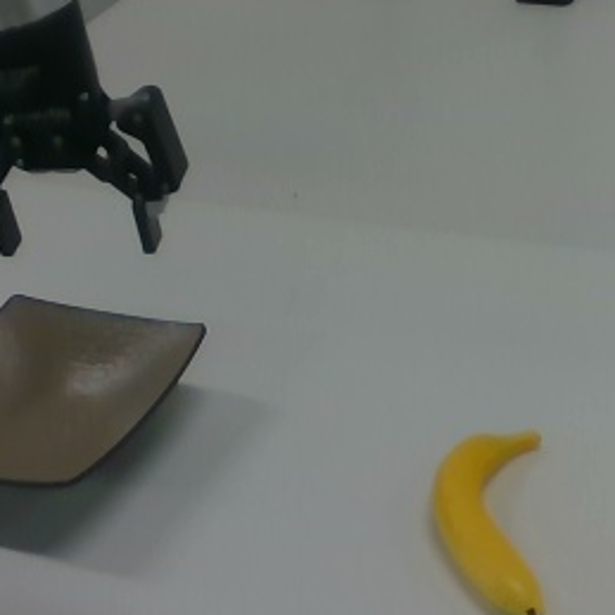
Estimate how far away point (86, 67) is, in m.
0.812
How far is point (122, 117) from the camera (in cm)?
82.9
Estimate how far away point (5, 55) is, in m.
0.778
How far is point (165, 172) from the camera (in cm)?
83.9
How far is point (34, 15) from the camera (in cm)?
77.9
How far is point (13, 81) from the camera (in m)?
0.787
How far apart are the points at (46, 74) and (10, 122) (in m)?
0.058
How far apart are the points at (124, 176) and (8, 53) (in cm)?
10.5
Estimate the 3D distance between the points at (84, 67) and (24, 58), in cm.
4.0
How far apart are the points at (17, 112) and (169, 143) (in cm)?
9.4
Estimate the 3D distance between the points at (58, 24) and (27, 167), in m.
0.105
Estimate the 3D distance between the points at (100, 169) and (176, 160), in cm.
4.6
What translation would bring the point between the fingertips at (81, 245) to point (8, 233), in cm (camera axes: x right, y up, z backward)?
-4.5, 0.7, 0.2
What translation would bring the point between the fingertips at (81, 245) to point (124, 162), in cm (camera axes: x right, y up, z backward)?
3.2, 4.9, 3.4
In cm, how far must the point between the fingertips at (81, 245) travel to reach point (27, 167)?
6.7
